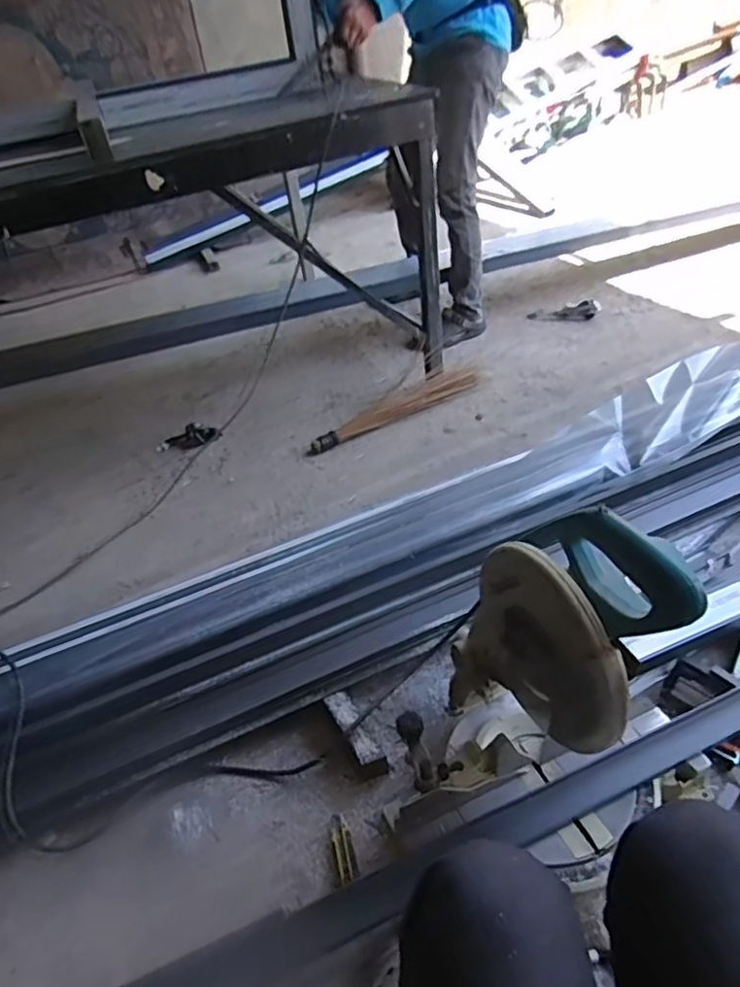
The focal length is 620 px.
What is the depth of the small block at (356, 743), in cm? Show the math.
Endpoints: (335, 693), (379, 777)
True size: about 16.3 cm
Size in the image = sqrt((379 - 335)^2 + (777 - 693)^2) = 95 px
Depth = focal length * true size / size in the image = 620 * 16.3 / 95 = 106.4 cm
